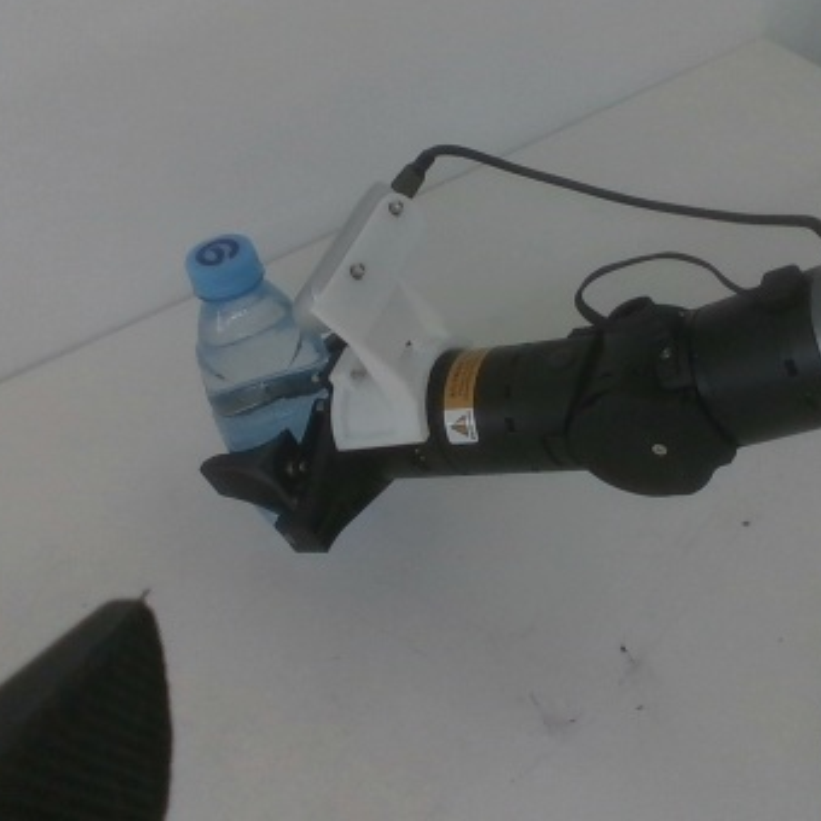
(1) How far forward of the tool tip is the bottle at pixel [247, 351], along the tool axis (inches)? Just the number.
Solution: 13
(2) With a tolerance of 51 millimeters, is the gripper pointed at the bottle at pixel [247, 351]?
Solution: no
